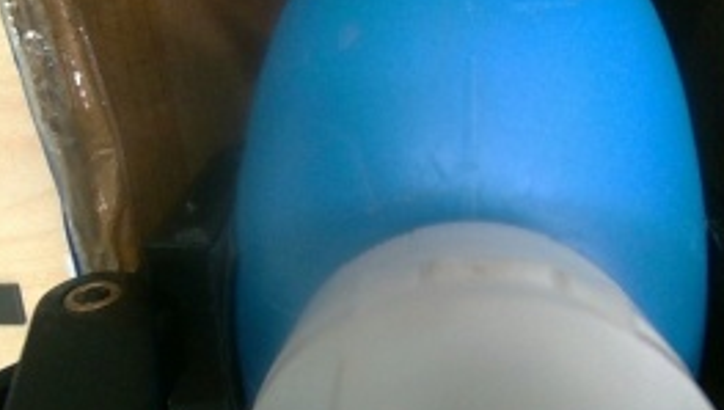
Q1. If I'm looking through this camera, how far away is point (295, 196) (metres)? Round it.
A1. approximately 0.08 metres

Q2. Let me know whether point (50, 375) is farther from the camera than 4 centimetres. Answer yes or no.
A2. yes

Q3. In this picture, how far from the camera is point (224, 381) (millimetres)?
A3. approximately 83 millimetres

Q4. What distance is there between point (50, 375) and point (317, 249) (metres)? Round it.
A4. approximately 0.03 metres

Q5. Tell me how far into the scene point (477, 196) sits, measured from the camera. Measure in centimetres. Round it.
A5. approximately 7 centimetres

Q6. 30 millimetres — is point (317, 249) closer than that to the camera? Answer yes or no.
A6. no

